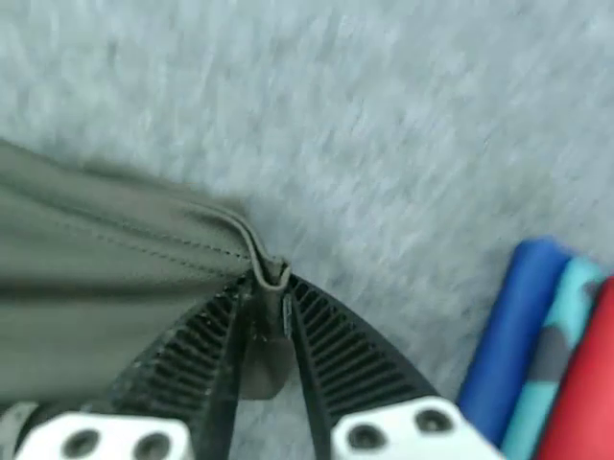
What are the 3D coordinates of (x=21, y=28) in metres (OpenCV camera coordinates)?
(-0.090, -0.063, 0.139)

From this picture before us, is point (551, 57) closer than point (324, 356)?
No

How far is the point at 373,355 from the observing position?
96 mm

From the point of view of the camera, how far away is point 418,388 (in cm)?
8.6

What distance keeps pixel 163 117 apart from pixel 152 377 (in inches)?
3.57

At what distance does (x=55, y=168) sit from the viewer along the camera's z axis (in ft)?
0.430

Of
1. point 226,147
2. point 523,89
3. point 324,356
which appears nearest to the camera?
point 324,356

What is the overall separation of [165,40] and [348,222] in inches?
3.49

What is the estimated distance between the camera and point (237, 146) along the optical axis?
151 millimetres

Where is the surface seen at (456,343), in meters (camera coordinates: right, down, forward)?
(0.058, 0.045, 0.164)

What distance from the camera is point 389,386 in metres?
0.087

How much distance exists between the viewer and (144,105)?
14.5 centimetres

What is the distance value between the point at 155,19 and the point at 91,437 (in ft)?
0.424

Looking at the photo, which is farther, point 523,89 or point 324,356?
point 523,89

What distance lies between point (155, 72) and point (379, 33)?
83 mm

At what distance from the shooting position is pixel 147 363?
0.091 meters

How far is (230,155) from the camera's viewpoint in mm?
151

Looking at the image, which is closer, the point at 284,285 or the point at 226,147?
the point at 284,285

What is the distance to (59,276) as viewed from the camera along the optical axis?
128 mm

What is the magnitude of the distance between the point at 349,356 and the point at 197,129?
0.304ft

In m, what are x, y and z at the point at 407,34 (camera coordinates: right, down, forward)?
(0.040, -0.072, 0.166)

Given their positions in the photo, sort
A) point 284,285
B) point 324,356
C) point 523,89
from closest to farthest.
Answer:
point 324,356, point 284,285, point 523,89

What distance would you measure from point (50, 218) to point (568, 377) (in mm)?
167
